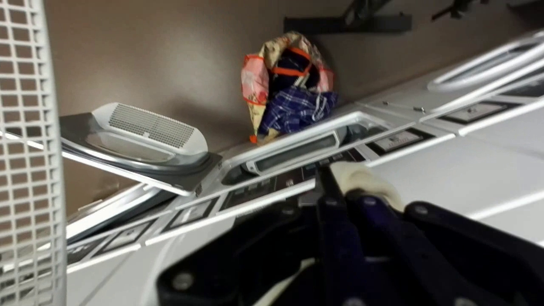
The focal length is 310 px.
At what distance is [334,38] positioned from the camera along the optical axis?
5.228ft

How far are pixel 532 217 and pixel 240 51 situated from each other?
1.486m

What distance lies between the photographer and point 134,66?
1655 millimetres

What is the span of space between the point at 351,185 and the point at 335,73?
62.05 inches

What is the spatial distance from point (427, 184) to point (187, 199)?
689 mm

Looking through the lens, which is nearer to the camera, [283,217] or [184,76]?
[283,217]

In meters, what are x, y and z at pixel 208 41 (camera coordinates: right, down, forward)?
(-0.334, -0.579, 1.602)

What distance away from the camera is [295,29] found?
1551 mm

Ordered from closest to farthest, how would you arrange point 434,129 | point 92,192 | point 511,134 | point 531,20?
point 511,134 < point 434,129 < point 531,20 < point 92,192

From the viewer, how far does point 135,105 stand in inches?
66.99

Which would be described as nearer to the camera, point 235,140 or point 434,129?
point 434,129

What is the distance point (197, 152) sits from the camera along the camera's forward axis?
1.227 meters

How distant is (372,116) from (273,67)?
1.794 feet

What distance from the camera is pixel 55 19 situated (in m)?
1.623

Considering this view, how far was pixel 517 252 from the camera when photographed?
0.096m

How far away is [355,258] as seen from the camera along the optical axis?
0.289ft

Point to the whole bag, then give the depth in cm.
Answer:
[255, 80], 134.7 cm

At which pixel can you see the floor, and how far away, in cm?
(170,63), 163.8 cm

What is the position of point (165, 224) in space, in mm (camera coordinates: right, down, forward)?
(-266, 172, 766)
